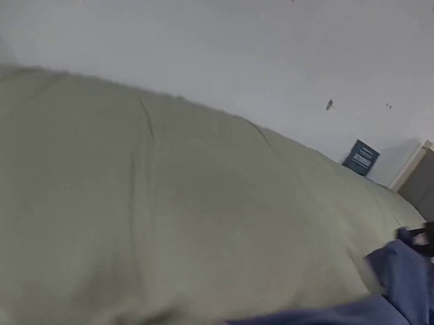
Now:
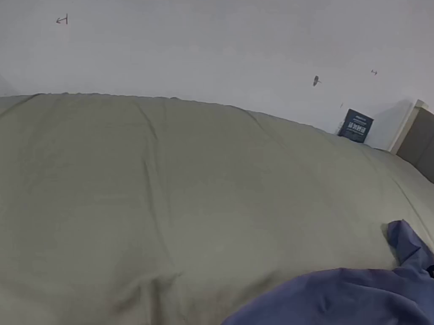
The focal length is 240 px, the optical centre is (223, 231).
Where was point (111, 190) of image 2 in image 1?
[84, 188]
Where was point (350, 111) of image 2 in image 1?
[358, 142]
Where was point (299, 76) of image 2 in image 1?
[313, 98]
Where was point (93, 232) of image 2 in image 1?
[51, 240]
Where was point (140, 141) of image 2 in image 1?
[132, 136]
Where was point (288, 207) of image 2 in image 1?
[289, 240]
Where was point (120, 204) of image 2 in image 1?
[90, 208]
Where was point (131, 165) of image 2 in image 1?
[115, 161]
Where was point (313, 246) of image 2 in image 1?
[313, 291]
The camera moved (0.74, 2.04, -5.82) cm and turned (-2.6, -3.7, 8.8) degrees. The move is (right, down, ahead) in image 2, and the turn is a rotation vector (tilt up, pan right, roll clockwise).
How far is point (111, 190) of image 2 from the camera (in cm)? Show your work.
In image 1: (84, 188)
Lens distortion: too large to triangulate
Depth ≈ 30.4 cm
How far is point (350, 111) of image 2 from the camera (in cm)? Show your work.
In image 1: (358, 142)
Lens distortion: too large to triangulate
Depth ≈ 92.2 cm
